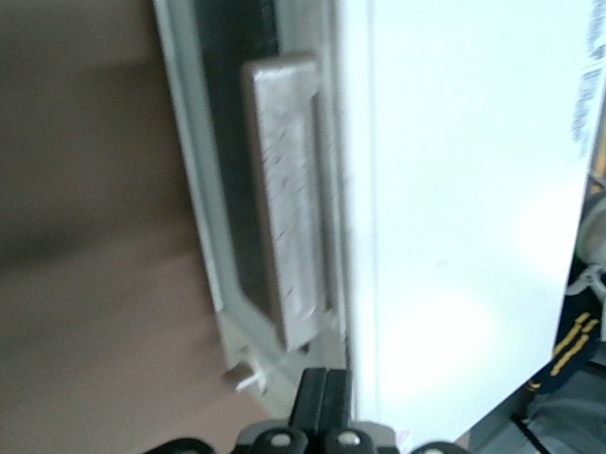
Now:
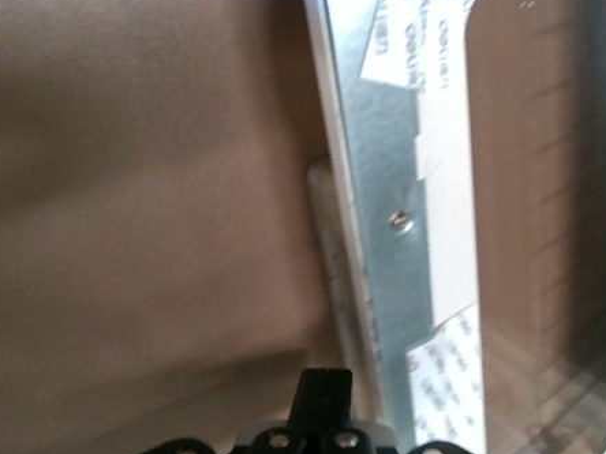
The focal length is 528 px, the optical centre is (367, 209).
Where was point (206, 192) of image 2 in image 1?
out of view
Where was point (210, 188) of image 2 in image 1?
out of view
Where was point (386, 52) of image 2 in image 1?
out of view
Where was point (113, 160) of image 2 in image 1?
out of view
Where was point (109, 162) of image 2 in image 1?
out of view
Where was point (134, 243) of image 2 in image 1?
out of view
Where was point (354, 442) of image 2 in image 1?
on the gripper
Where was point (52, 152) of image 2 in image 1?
out of view
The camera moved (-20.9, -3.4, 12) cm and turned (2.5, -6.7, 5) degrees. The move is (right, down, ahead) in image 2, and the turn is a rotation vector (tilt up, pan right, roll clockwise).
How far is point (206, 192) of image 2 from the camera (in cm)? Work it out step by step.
Match in image 1: out of view, so can't triangulate
Depth by eye: about 14.2 cm
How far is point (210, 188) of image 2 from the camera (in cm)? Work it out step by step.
Match in image 1: out of view, so can't triangulate
Depth by eye: about 14.2 cm
